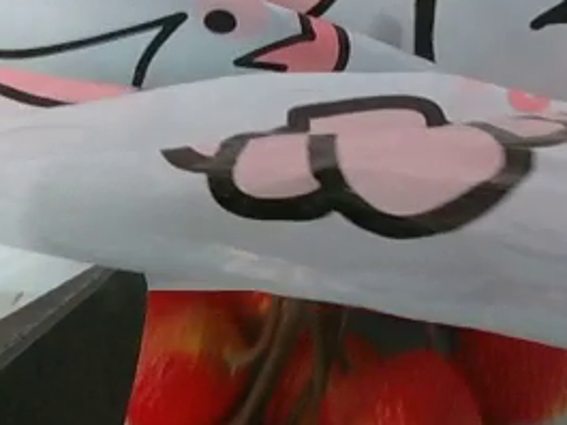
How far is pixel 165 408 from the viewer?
0.676ft

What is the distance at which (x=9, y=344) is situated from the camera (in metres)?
0.11

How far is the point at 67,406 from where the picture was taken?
0.12 metres

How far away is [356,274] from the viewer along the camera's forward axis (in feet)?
0.39

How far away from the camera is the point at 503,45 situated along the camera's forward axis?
0.634ft

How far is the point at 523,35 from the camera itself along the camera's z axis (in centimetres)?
19.3

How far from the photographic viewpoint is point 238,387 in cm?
20.9

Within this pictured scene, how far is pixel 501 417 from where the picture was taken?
8.24 inches
